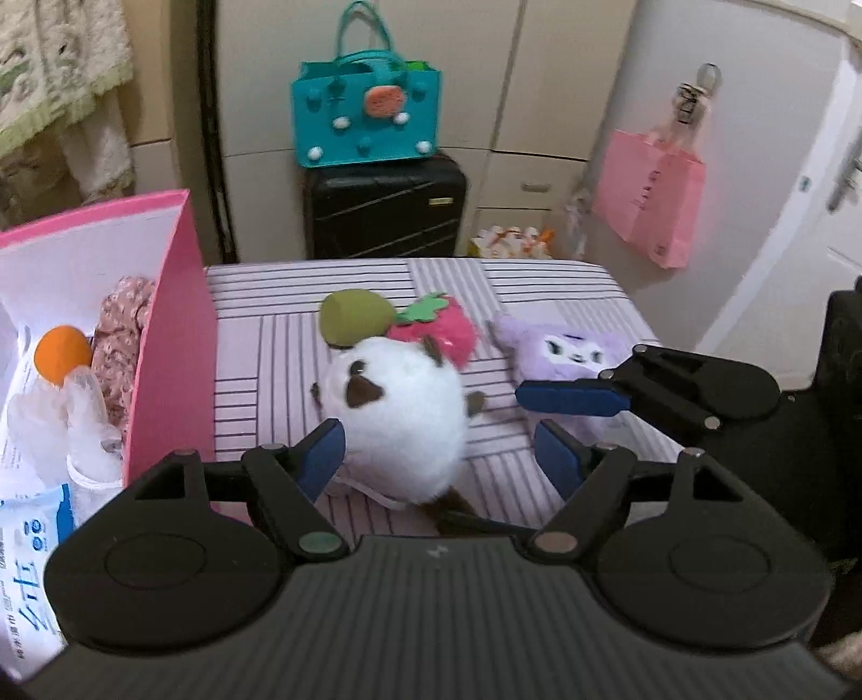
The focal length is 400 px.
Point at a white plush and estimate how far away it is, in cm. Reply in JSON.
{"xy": [408, 436], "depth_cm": 17.3}
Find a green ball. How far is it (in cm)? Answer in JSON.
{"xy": [351, 314], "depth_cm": 25.1}
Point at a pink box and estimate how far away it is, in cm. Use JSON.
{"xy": [145, 246], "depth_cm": 20.2}
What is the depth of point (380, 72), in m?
0.617
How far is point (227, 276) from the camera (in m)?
0.300
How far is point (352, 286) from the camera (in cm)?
31.6
